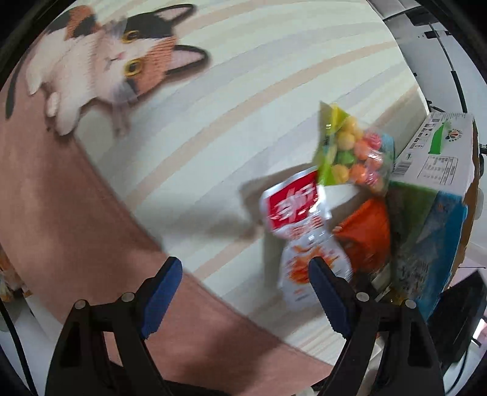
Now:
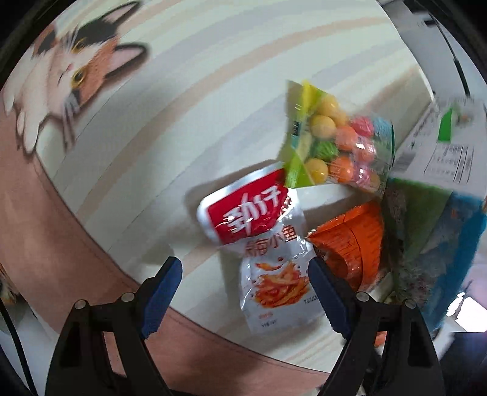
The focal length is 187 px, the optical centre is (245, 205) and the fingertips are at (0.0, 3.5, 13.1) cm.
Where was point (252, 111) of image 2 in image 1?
[295, 124]
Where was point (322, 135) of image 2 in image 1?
[345, 147]
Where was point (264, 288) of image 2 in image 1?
[297, 268]
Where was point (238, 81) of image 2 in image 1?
[284, 98]
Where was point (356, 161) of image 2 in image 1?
[369, 167]
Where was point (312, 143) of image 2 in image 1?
[337, 153]
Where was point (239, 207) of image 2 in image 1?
[287, 199]
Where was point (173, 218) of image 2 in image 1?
[229, 206]
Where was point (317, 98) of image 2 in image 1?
[343, 118]
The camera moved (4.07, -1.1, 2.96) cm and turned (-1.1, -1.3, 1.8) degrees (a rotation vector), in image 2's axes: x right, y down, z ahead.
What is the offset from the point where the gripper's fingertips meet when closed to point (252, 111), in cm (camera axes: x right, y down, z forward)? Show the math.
Match in image 1: (295, 124)
Lens distortion: too large to triangulate
Depth ≈ 12.0 cm
Right of the camera ≈ 0.5 cm
Down from the camera ≈ -6.6 cm
Offset = (right, down, depth) − fingertips = (0.5, -6.6, 12.0) − (0.0, 3.5, 13.1) = (0.5, -10.1, -1.1) cm
Between the fingers? no
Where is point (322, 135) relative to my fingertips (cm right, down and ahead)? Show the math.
Match in image 1: (345, 147)
Lens distortion: too large to triangulate
Depth ≈ 12.3 cm
Right of the camera ≈ 5.7 cm
Down from the camera ≈ -5.2 cm
Offset = (right, down, depth) − fingertips = (5.7, -5.2, 12.3) − (0.0, 3.5, 13.1) = (5.7, -8.7, -0.8) cm
Between the fingers? no
